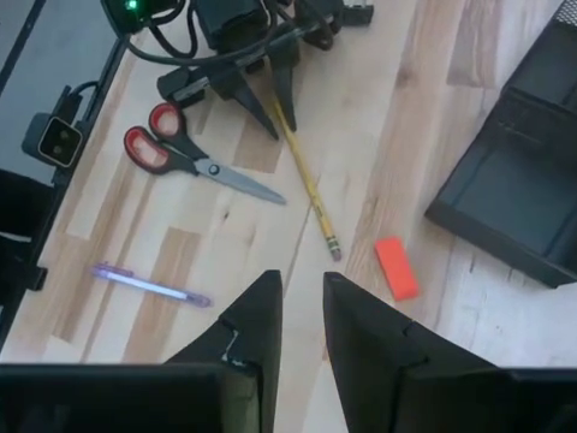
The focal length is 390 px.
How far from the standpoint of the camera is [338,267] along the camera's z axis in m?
0.336

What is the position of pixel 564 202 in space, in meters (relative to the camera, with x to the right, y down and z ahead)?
(0.211, -0.011, 0.310)

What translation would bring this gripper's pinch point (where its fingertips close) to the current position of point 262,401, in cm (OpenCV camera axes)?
(-0.8, 1.0, -4.8)

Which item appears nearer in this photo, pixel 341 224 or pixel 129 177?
pixel 341 224

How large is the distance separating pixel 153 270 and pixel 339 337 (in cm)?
31.9

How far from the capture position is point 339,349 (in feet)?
0.293

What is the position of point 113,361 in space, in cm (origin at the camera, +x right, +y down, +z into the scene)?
(-16.6, 13.7, 35.7)

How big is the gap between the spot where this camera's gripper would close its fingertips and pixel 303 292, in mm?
232

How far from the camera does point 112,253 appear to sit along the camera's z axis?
0.389 meters

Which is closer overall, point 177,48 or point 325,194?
point 325,194

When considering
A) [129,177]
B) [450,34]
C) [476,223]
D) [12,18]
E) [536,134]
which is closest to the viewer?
[476,223]

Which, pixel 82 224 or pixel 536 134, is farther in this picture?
pixel 82 224

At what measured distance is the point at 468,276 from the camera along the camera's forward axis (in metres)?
0.312

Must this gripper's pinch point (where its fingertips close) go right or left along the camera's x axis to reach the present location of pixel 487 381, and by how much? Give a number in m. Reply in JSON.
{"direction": "right", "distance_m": 0.016}

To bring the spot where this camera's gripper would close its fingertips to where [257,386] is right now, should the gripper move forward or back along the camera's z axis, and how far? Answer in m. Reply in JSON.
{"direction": "back", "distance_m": 0.054}

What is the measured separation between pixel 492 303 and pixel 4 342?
46.6 centimetres

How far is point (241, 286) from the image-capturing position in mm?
350

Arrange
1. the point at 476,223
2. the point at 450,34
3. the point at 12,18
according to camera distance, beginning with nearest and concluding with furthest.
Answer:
the point at 476,223 < the point at 450,34 < the point at 12,18

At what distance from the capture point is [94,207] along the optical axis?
1.341 feet

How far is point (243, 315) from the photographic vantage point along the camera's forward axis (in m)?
0.076

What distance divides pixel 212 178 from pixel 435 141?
0.684 ft

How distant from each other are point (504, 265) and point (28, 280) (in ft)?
1.477

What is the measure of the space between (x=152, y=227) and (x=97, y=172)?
0.332ft

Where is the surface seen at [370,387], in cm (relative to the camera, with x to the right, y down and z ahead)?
(1.5, 3.2, 7.2)

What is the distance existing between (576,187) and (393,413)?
326mm

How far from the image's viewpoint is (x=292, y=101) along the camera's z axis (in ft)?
1.283

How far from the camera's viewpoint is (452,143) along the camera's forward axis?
13.54 inches
